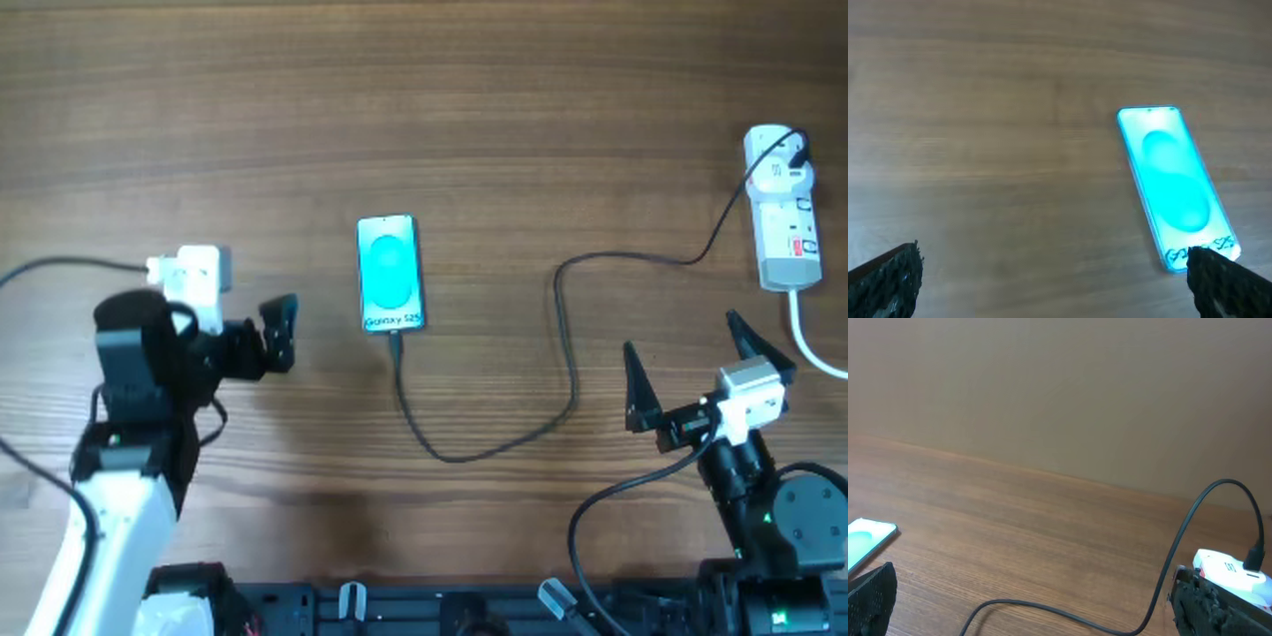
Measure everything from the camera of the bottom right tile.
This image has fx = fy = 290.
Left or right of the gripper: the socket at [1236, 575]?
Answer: right
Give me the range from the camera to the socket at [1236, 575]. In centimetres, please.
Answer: 30.4
